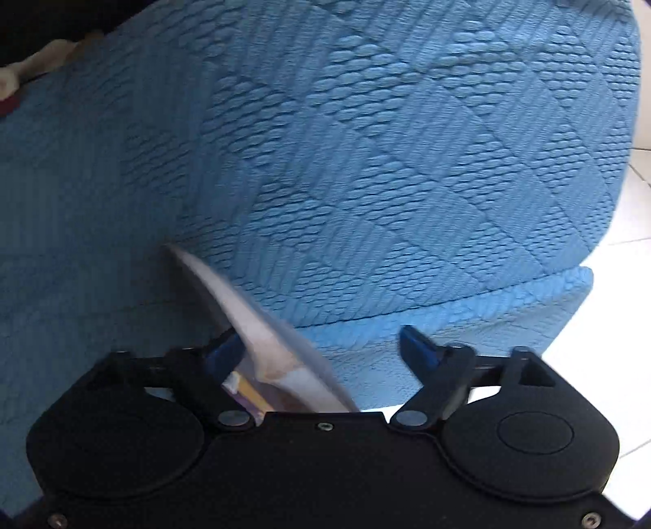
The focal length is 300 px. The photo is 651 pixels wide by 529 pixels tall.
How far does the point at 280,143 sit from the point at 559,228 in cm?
30.3

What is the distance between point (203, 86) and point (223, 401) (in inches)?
7.60

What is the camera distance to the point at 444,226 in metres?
0.266

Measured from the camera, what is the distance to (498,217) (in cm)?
25.8

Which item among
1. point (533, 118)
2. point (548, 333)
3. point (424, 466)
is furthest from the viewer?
point (548, 333)

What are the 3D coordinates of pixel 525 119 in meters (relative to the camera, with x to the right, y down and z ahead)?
(0.165, -0.112, 0.190)

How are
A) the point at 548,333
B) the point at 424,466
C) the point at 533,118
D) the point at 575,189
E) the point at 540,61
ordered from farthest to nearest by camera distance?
the point at 548,333 → the point at 575,189 → the point at 533,118 → the point at 540,61 → the point at 424,466

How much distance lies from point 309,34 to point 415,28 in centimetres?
6.9

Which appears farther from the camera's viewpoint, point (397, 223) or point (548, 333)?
point (548, 333)

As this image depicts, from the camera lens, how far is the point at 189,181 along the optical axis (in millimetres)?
224

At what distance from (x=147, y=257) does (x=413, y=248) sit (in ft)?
0.804

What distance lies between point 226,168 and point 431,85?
165 millimetres

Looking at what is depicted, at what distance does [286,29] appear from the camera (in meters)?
0.151

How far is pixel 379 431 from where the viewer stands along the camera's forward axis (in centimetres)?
5.7

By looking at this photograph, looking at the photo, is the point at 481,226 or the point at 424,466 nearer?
the point at 424,466

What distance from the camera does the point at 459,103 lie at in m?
0.188

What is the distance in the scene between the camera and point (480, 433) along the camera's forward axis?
0.050 metres

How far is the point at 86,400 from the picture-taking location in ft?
0.176

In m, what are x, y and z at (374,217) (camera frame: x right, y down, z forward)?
(0.044, -0.034, 0.260)

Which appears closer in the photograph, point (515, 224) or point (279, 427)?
point (279, 427)

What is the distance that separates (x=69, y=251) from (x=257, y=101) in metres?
0.173

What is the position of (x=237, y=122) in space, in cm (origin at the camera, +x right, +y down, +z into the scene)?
(-6.1, -9.6, 19.7)

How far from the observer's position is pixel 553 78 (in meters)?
0.162
